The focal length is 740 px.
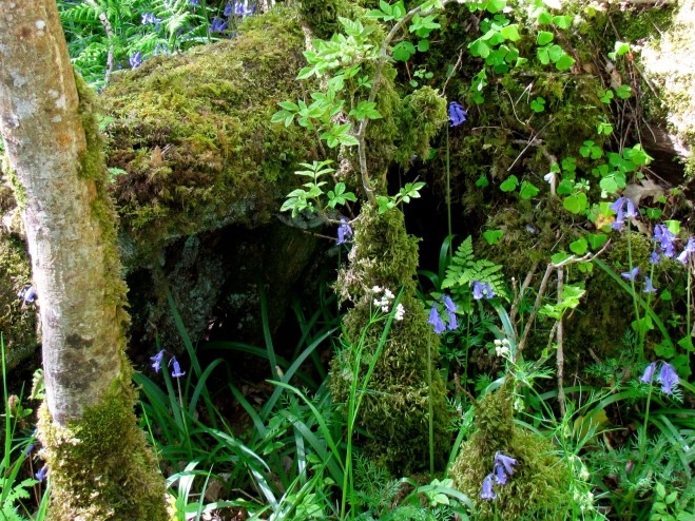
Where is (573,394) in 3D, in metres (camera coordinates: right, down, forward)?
(0.84, 0.50, 2.76)

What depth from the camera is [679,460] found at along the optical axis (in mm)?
2471

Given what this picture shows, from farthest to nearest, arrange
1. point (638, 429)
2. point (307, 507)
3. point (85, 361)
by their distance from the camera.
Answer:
point (638, 429) > point (307, 507) > point (85, 361)

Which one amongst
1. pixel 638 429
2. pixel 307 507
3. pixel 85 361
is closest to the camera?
pixel 85 361

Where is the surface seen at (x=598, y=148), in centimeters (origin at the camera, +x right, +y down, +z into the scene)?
(95, -42, 277)

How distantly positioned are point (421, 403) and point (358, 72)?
3.45 feet

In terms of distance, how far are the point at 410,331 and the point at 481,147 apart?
0.98 m

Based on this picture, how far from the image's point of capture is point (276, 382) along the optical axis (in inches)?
97.5

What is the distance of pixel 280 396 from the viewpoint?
2807 mm

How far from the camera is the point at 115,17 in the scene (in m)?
4.03

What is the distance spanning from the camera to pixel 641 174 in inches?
110

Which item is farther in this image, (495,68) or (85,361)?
(495,68)

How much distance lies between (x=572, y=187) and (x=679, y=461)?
40.4 inches

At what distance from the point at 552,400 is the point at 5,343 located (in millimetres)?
1927

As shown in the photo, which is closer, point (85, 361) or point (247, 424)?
point (85, 361)

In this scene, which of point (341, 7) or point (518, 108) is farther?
point (518, 108)

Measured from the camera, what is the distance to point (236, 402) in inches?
119

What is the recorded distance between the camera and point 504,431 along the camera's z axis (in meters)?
2.04

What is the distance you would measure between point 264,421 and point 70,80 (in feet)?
5.26

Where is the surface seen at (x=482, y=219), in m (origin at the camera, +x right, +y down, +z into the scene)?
(0.56, -0.17, 3.04)

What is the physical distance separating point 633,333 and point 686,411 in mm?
337

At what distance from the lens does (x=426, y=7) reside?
1887 millimetres

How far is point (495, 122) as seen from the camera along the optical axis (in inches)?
118
